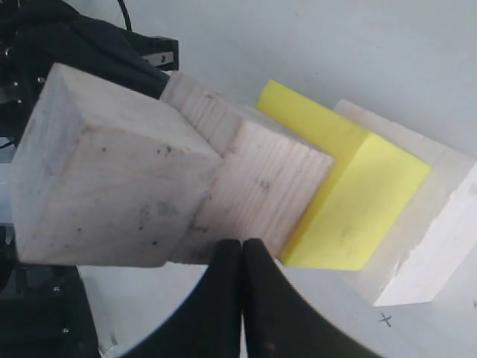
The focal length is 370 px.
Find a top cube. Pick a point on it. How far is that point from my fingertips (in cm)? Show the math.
Where the fingertips would meet: pixel (242, 268), depth: about 12.0 cm
Top cube: pixel (104, 186), depth: about 8.7 cm
Ahead = object depth - fingertip depth = 8.7 - 12.0 = -3.3 cm
Right of the fingertips: about -3.3 cm
Down from the fingertips: about -2.8 cm
Straight-line distance = sqrt(ahead^2 + right^2 + down^2) = sqrt((-3.3)^2 + (-3.3)^2 + (-2.8)^2) = 5.4 cm
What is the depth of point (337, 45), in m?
0.320
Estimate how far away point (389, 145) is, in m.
0.135
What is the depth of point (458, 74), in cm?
24.5
